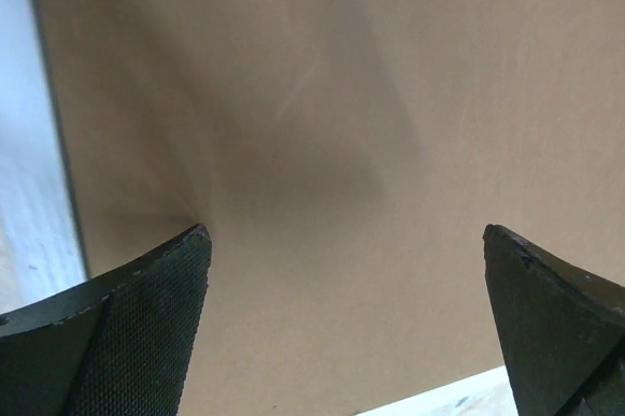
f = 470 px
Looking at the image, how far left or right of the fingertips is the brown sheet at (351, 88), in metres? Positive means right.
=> 0.001
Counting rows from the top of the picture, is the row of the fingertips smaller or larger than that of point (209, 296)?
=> smaller
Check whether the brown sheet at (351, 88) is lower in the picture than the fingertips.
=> no
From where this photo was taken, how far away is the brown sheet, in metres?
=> 0.163
